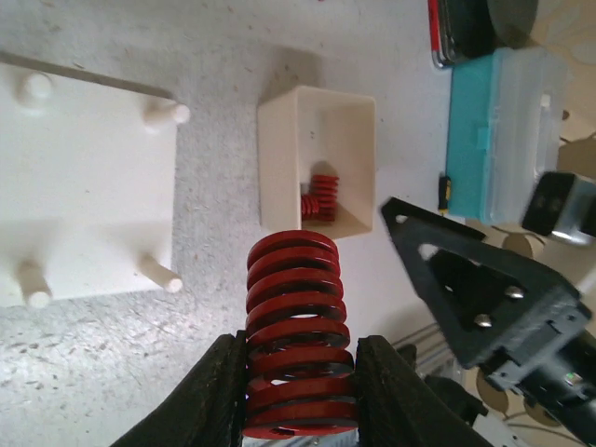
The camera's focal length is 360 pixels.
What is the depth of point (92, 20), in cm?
26.8
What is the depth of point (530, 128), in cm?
53.3
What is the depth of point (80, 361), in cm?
29.0
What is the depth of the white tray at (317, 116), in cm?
37.9
